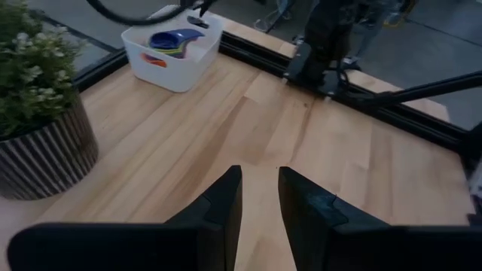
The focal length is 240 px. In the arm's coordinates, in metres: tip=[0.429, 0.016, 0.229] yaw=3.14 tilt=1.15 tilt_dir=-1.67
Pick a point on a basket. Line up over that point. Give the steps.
Basket: at (177, 71)
Where the gripper would land: below the picture
Error right in the picture ~ -0.099 m
Error up in the picture ~ 0.336 m
Picture right, in the arm's axes = (cos(yaw), sin(yaw)) = (cos(3.14), sin(3.14)) = (-1.000, 0.002)
Picture up, in the arm's axes = (-sin(yaw), cos(yaw)) = (-0.002, -1.000)
Move = error right * picture right + error up * picture up = -0.099 * (-1.000, 0.002) + 0.336 * (-0.002, -1.000) = (0.098, -0.336) m
New position = tip + move = (0.429, 0.016) + (0.098, -0.336) = (0.527, -0.320) m
Distance to move = sqrt(0.098**2 + (-0.336)**2) = 0.350 m
Lined up before moving (within 0.02 m)? 0.350 >= 0.02, so no
